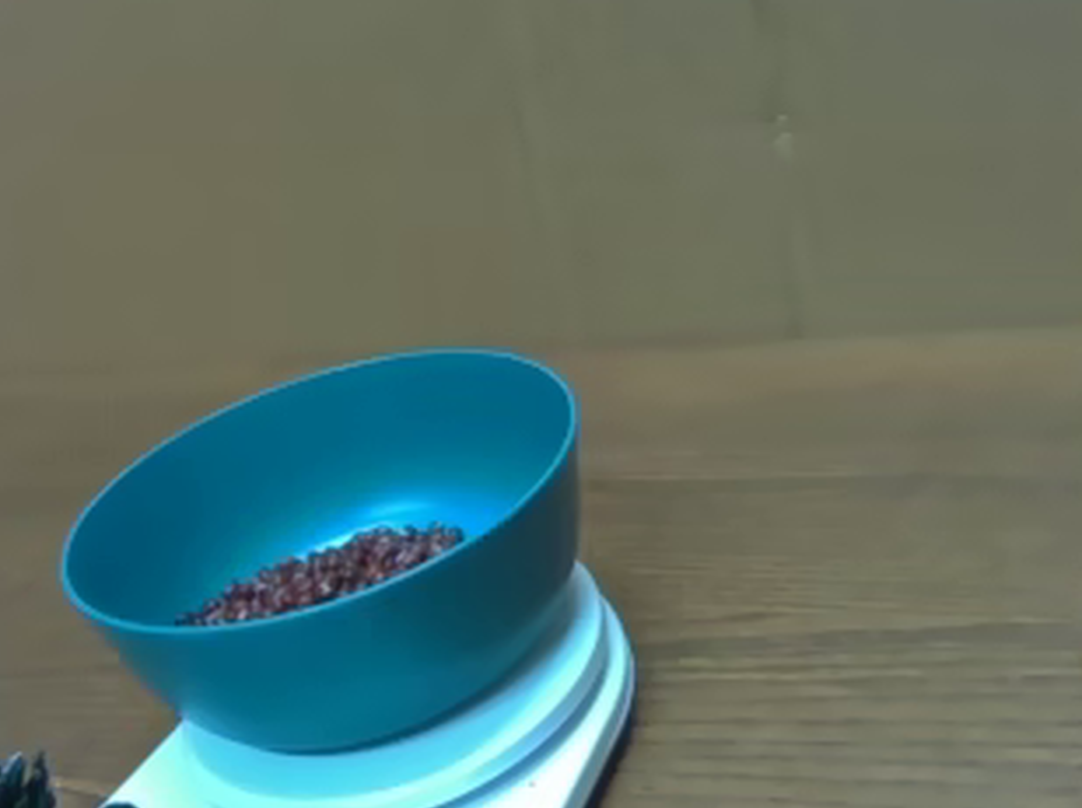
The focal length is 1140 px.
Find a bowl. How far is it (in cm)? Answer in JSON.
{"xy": [418, 438], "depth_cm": 44.6}
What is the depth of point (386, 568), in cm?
40.5
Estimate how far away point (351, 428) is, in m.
0.447
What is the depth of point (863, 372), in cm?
59.6
